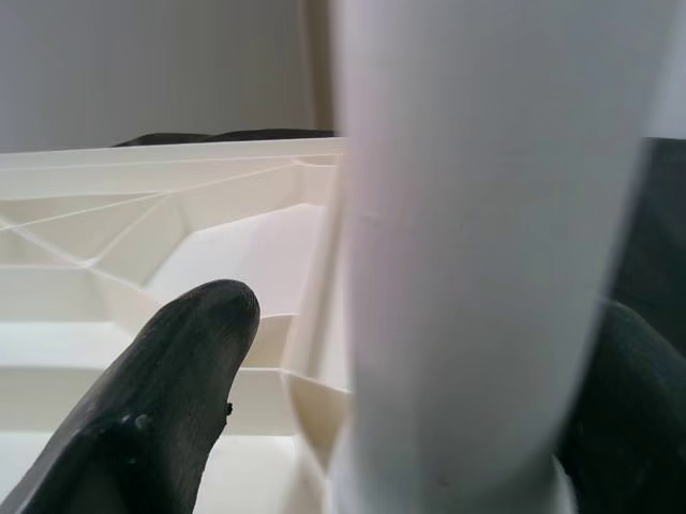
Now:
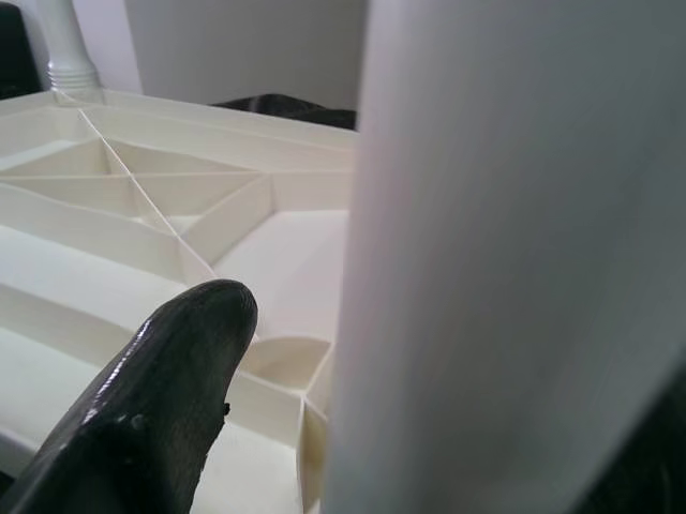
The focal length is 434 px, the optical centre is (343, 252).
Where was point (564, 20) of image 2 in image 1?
out of view
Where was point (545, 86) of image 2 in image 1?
out of view
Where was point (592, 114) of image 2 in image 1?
out of view
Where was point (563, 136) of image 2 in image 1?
out of view
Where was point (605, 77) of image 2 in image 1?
out of view
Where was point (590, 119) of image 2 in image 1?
out of view
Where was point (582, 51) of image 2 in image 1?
out of view
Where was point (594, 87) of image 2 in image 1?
out of view
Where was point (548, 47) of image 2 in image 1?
out of view
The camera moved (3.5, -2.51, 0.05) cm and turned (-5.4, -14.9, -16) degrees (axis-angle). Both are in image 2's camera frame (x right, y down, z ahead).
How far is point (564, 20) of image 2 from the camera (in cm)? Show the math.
Same point in image 1: out of view, so can't triangulate
Depth by eye ≈ 6.2 cm
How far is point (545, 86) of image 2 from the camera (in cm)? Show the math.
Same point in image 1: out of view, so can't triangulate
Depth by eye ≈ 6.3 cm
